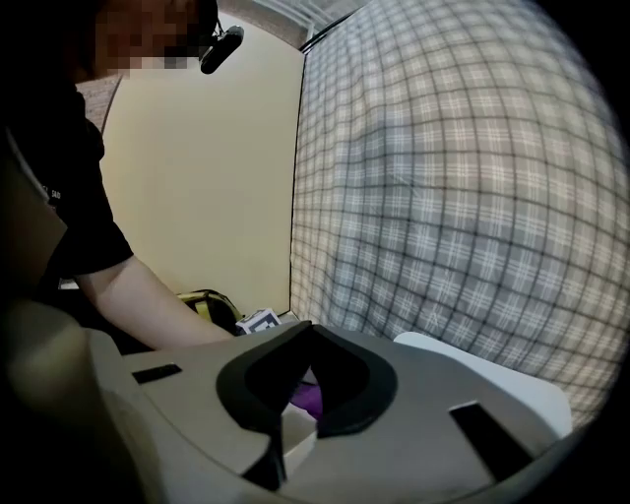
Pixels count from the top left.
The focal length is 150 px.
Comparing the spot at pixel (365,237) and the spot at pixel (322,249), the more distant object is the spot at pixel (322,249).
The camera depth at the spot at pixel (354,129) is 394 millimetres.
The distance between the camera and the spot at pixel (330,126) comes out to 483 millimetres.
